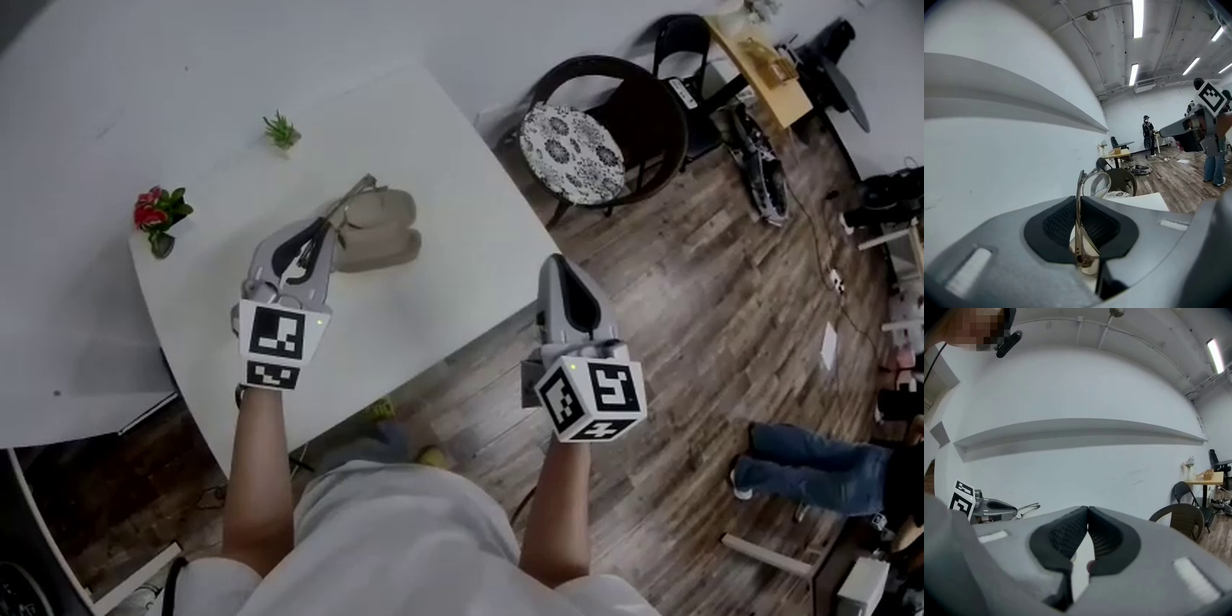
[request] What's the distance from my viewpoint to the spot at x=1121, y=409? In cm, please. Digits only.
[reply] 65.2
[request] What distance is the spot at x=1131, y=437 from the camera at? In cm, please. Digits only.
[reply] 80.8
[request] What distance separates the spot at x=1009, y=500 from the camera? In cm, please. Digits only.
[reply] 58.9
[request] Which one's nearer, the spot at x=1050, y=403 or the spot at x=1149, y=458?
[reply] spot at x=1050, y=403
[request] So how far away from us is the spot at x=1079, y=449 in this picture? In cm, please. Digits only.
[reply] 71.7
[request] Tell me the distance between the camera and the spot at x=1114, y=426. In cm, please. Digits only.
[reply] 72.4
